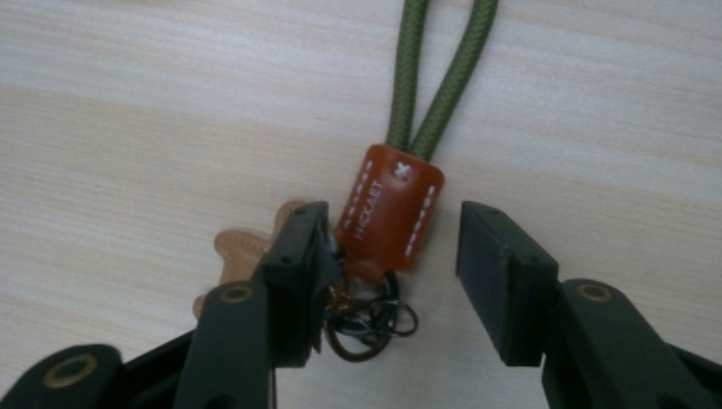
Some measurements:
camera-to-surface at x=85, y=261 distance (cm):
14.8
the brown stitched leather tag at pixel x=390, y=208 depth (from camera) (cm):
11.1
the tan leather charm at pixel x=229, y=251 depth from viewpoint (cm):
13.4
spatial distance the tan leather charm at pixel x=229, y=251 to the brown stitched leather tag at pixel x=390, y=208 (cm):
6.3
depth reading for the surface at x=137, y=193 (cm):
14.1
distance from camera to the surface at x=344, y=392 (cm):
13.7
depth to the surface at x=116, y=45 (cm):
13.6
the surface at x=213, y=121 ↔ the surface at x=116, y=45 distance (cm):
4.7
